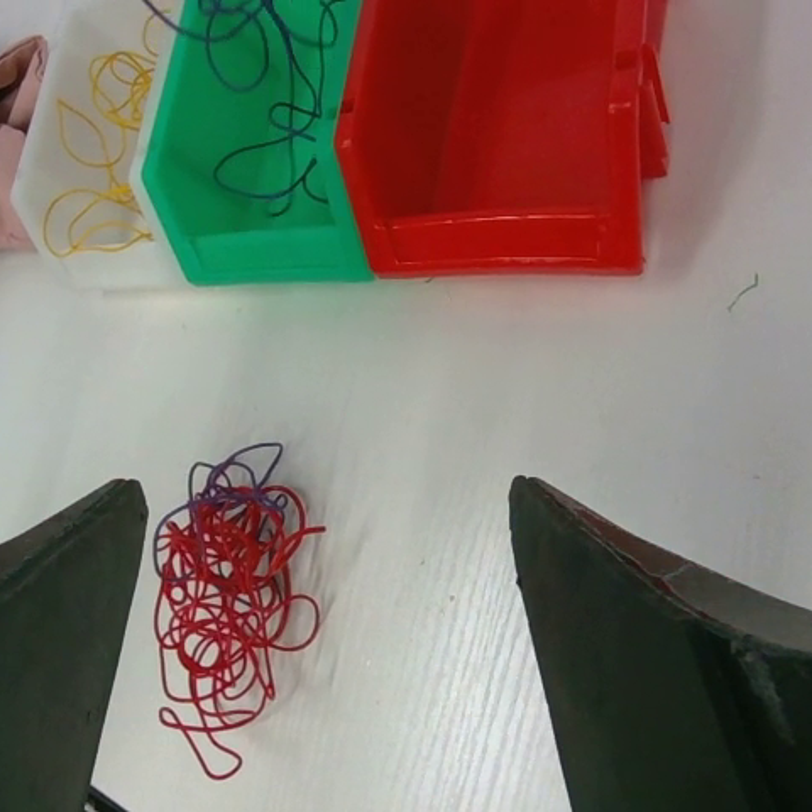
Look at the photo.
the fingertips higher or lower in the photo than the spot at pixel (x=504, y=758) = higher
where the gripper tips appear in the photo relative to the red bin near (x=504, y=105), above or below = below
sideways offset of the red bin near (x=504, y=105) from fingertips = 8.8 centimeters to the right
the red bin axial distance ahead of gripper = 26.1 centimeters
